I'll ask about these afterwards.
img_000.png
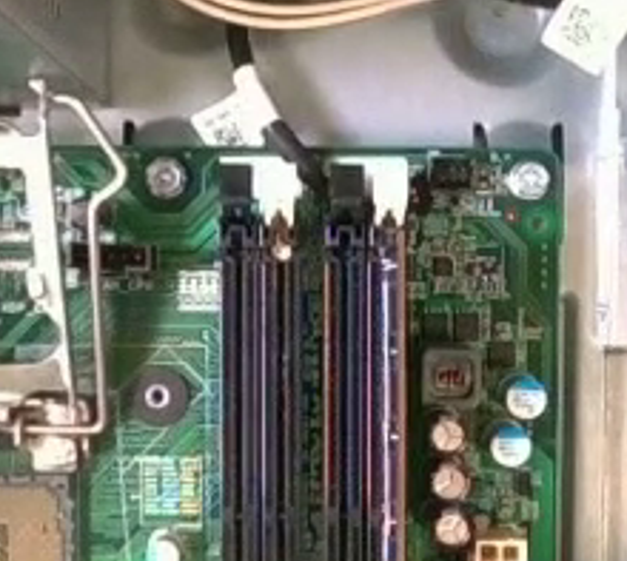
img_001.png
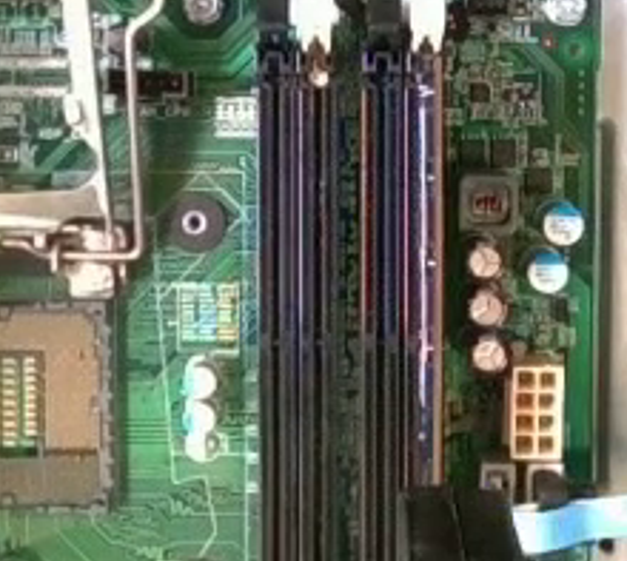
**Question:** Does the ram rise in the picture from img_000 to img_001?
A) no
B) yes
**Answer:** B) yes

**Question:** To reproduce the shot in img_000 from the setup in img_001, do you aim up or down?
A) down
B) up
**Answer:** B) up

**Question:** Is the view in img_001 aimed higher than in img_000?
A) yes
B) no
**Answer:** B) no

